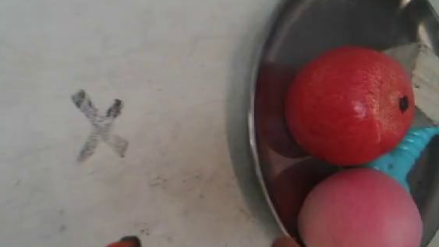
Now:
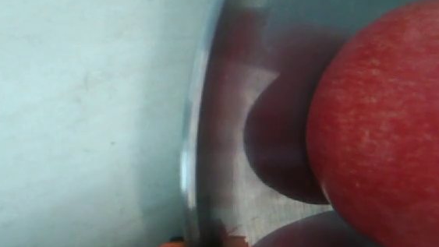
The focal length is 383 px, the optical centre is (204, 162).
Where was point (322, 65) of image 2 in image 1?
[299, 67]
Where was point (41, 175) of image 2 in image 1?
[180, 91]
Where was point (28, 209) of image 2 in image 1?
[174, 104]
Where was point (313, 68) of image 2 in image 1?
[295, 68]
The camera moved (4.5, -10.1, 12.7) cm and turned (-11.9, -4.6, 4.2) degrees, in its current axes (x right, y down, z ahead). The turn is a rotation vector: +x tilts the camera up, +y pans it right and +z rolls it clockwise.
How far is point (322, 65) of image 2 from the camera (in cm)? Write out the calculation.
Same point in image 1: (299, 67)
Lens distortion: small
Without the rotation = (299, 67) rotated by (11.9, 4.6, -4.2) degrees = (331, -36)
Shift in y = -36 - 65 = -101 px
Pixels from centre = -36 - 162 = -198 px
Depth = (focal length · move down - pixels from centre · move ahead) / shift = (383 · (-10.1) - (-198) · 12.7) / (-101) = (-3868.3 - (-2514.6)) / (-101) = -1353.7 / (-101) = 13.4 cm
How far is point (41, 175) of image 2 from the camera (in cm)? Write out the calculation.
Same point in image 1: (180, 91)
Lens distortion: small
Without the rotation = (180, 91) rotated by (11.9, 4.6, -4.2) degrees = (202, 5)
Shift in y = 5 - 175 = -170 px
Pixels from centre = 5 - 162 = -157 px
Depth = (focal length · move down - pixels from centre · move ahead) / shift = (383 · (-10.1) - (-157) · 12.7) / (-170) = (-3868.3 - (-1993.9)) / (-170) = -1874.4 / (-170) = 11.0 cm
